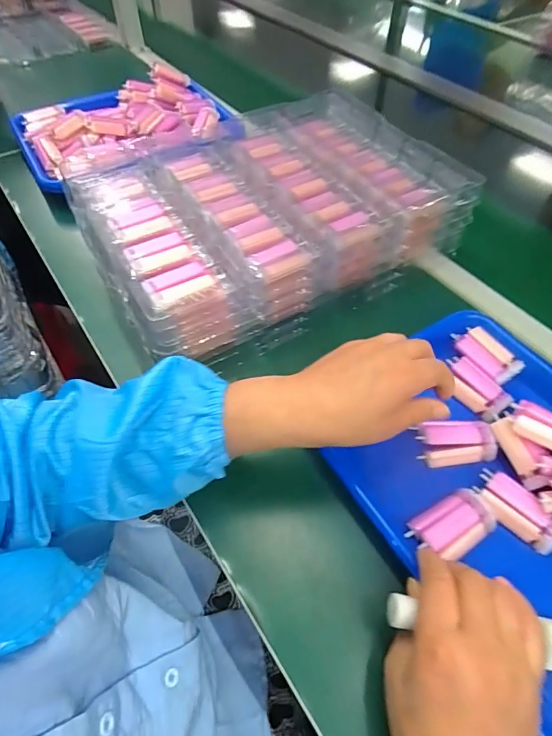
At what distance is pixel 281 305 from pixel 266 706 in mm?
386

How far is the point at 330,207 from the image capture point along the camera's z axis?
1.589 feet

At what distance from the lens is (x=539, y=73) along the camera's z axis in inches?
46.08

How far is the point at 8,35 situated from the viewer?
3.698ft

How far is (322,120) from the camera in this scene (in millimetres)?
596

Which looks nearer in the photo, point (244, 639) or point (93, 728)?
point (93, 728)

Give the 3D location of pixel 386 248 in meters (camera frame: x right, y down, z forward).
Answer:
(0.125, -0.136, 0.469)

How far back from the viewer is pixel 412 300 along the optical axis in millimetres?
524

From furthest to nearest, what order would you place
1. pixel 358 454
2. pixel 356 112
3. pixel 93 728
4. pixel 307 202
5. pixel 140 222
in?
1. pixel 356 112
2. pixel 307 202
3. pixel 140 222
4. pixel 358 454
5. pixel 93 728

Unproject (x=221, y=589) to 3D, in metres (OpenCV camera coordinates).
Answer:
(-0.064, 0.257, 0.480)

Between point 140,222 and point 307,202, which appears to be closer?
point 140,222

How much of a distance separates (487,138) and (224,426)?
2.070m

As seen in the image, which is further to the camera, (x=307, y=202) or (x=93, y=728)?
(x=307, y=202)

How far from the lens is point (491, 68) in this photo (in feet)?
4.887

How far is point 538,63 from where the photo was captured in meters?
1.146

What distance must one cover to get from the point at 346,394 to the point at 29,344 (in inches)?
17.81

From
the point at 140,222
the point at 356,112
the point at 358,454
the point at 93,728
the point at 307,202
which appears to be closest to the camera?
the point at 93,728

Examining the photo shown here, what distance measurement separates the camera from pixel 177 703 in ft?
1.039

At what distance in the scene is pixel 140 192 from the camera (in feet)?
1.615

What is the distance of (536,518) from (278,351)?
283mm

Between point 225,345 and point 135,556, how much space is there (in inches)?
9.81

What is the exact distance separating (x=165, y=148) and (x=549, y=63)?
1.158 m

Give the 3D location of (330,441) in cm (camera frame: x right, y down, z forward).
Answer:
(4.0, 5.3, 29.8)
